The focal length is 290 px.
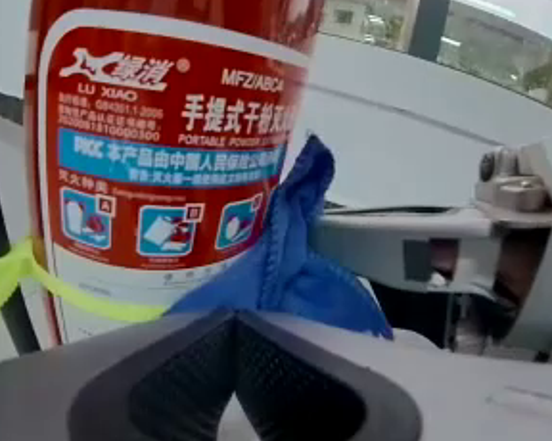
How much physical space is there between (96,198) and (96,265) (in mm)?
28

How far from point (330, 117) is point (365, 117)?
0.062 meters

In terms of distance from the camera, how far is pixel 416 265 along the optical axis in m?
0.136

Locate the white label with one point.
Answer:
(175,162)

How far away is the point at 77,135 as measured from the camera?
0.073 metres

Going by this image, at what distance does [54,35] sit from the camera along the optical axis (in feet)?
0.197

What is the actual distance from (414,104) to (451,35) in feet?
1.389

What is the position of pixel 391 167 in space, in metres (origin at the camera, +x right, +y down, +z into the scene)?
(0.215, -0.092, 0.519)

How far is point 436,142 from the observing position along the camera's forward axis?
48.4cm

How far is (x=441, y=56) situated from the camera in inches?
26.87

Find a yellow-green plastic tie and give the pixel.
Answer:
(14,277)

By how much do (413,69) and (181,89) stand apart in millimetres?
503

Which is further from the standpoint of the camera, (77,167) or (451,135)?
(451,135)

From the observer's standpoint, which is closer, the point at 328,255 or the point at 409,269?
the point at 409,269

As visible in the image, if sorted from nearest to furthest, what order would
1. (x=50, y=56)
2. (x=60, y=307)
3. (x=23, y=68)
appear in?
1. (x=50, y=56)
2. (x=60, y=307)
3. (x=23, y=68)

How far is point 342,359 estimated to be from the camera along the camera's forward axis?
0.076 m

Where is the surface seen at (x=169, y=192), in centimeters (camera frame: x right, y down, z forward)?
(-3.4, -0.8, 8.9)

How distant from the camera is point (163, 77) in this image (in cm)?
7.1

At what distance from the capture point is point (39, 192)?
0.086m
